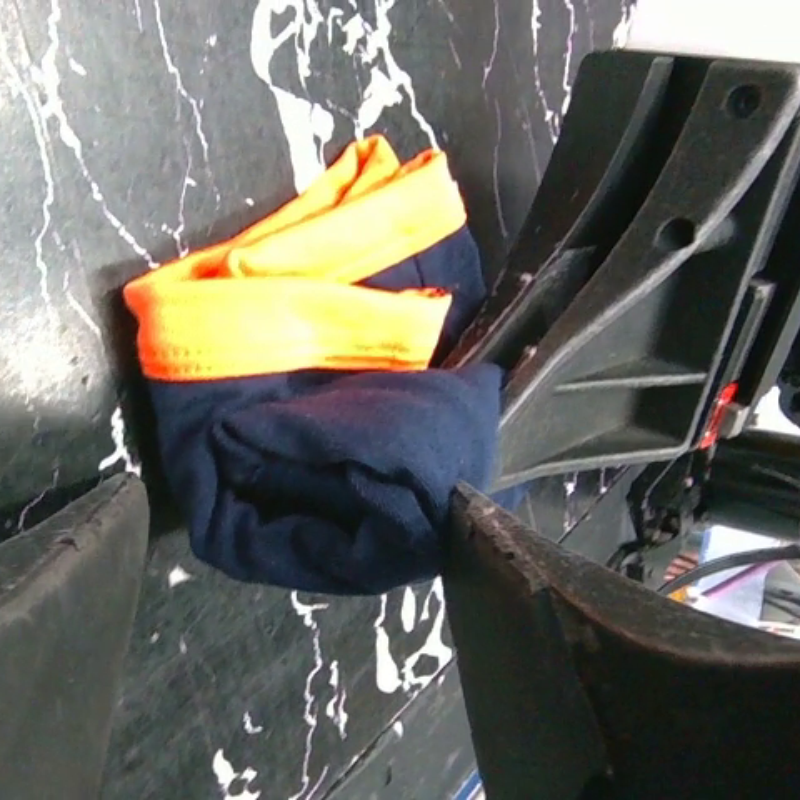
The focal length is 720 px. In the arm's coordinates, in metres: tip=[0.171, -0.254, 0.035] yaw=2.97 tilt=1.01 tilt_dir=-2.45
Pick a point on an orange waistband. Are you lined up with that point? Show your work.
Orange waistband: pixel (250, 309)
Where the gripper would land if it went straight down: (286, 492)
Offset right in the image ≈ -0.007 m
Offset up in the image ≈ 0.037 m
Image right, in the arm's axes = (cos(yaw), sin(yaw)) = (cos(2.97), sin(2.97)) = (-0.985, 0.171)
Image up, in the arm's axes = (-sin(yaw), cos(yaw)) = (-0.171, -0.985)
Move = offset right · image right + offset up · image up = -0.007 · (-0.985, 0.171) + 0.037 · (-0.171, -0.985) = (0.001, -0.038) m
Goal = tip + move = (0.171, -0.254) + (0.001, -0.038) = (0.172, -0.292) m
Distance to move = √(0.001² + (-0.038)²) = 0.038 m
Lined up (within 0.02 m)? 0.038 ≥ 0.02, so no
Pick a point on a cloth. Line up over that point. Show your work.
Cloth: pixel (324, 437)
Where the gripper would land if it went straight down: (286, 492)
Offset right in the image ≈ -0.002 m
Offset up in the image ≈ 0.014 m
Image right, in the arm's axes = (cos(yaw), sin(yaw)) = (cos(2.97), sin(2.97)) = (-0.985, 0.171)
Image up, in the arm's axes = (-sin(yaw), cos(yaw)) = (-0.171, -0.985)
Move = offset right · image right + offset up · image up = -0.002 · (-0.985, 0.171) + 0.014 · (-0.171, -0.985) = (0.000, -0.014) m
Goal = tip + move = (0.171, -0.254) + (0.000, -0.014) = (0.171, -0.268) m
Distance to move = √(0.000² + (-0.014)²) = 0.014 m
Already lined up (within 0.02 m)? 0.014 < 0.02, so yes
